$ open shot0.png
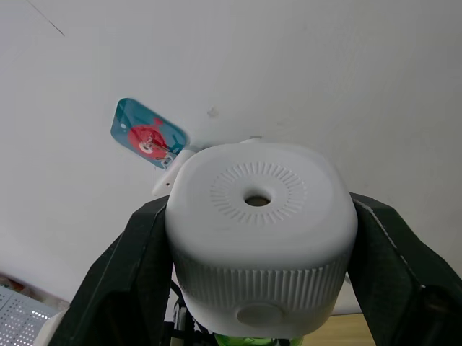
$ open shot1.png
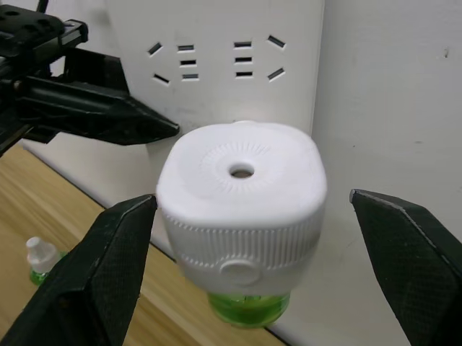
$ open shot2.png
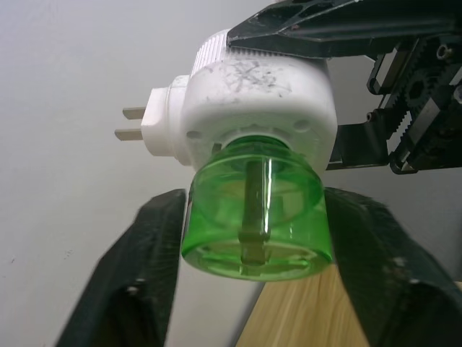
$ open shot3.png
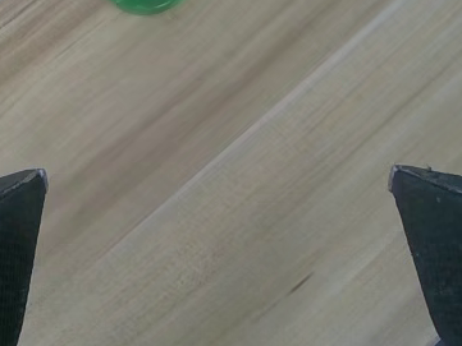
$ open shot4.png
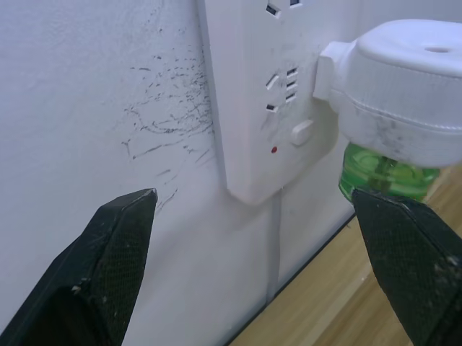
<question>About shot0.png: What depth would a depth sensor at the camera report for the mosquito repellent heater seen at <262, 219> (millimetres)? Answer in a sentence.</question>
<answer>The mosquito repellent heater seen at <262, 219> sits about 78 mm away.</answer>
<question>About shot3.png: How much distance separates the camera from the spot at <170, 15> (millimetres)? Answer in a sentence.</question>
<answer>It's 229 mm away.</answer>
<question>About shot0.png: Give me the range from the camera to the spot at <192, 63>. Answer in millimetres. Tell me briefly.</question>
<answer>Looks like 233 mm.</answer>
